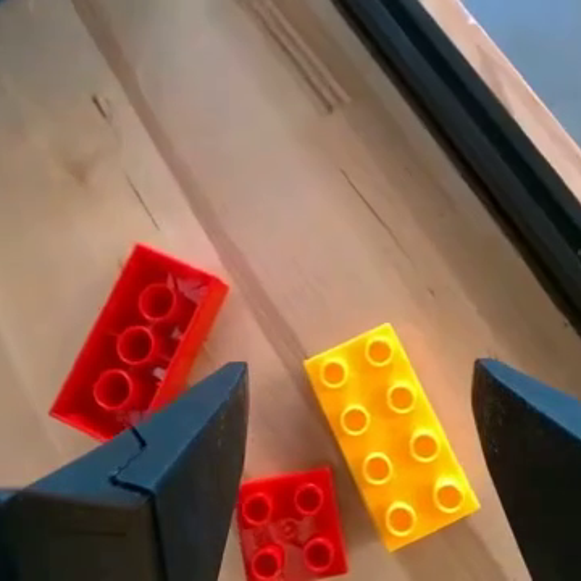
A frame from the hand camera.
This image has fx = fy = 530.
[request] Where, right or left, would the red block near x=133, y=365 be in a top-bottom flipped copy of the picture?
[reply] Left
[request] Which way should the red block near x=133, y=365 slide to get farther from the centre of the photo, right or left?
[reply] Left
